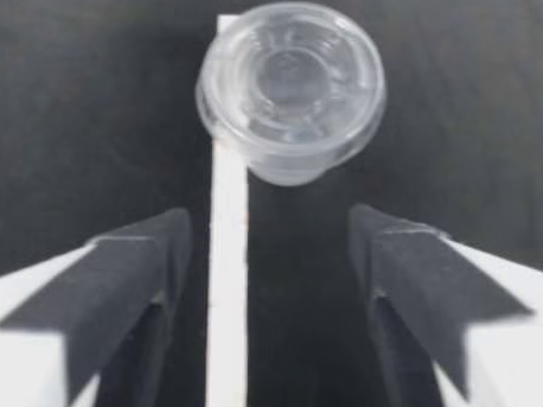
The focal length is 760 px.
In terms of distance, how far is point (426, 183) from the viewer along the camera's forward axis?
20.8cm

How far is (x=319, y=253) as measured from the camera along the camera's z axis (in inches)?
7.84

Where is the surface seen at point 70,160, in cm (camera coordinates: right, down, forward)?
(-5.5, -1.2, 20.8)

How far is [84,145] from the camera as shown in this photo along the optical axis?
0.210 m

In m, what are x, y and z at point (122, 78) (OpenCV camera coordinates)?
(-0.043, -0.036, 0.219)

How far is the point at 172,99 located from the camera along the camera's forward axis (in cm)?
21.7

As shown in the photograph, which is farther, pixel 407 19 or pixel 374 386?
pixel 407 19

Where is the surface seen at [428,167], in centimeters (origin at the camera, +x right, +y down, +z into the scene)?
(4.3, -1.0, 20.9)

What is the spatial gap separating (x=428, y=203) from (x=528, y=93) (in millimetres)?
48

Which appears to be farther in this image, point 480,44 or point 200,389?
point 480,44

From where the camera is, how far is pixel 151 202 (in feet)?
0.668

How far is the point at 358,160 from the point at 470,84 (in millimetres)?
42

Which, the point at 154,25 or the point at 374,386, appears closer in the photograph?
the point at 374,386

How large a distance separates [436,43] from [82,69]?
0.105m

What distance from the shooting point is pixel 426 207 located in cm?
20.5

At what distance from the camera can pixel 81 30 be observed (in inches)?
8.88

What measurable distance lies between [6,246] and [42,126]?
36 mm

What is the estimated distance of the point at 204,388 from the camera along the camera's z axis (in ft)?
0.608

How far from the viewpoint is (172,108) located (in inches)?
8.48

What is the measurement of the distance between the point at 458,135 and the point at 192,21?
0.281 ft

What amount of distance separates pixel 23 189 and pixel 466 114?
0.412ft
